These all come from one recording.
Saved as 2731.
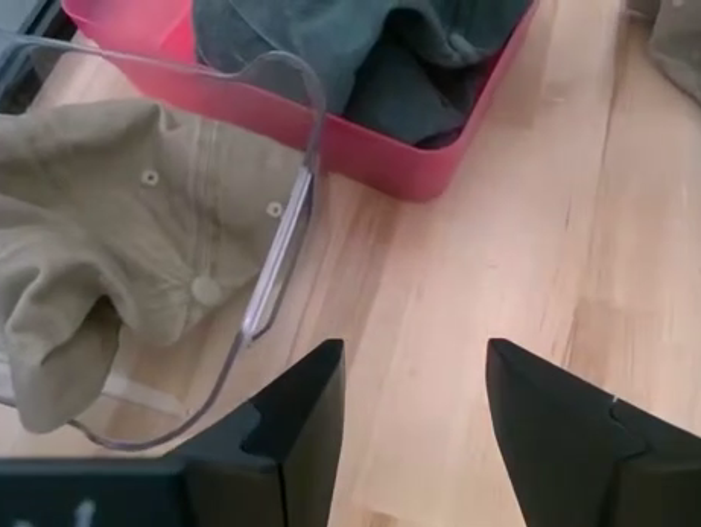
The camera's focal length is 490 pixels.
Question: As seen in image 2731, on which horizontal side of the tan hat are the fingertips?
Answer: right

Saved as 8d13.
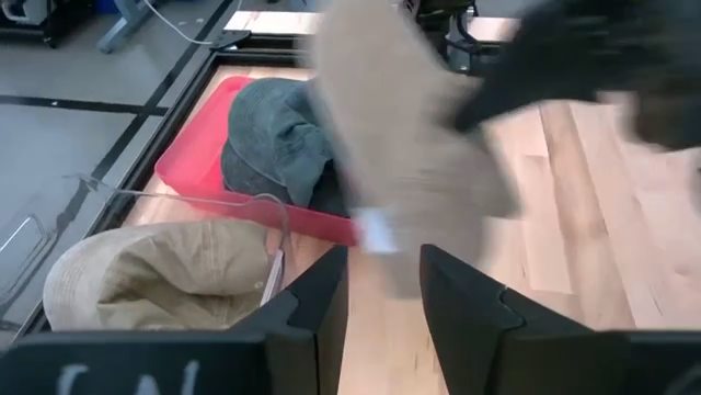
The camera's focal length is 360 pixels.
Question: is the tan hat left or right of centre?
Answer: left

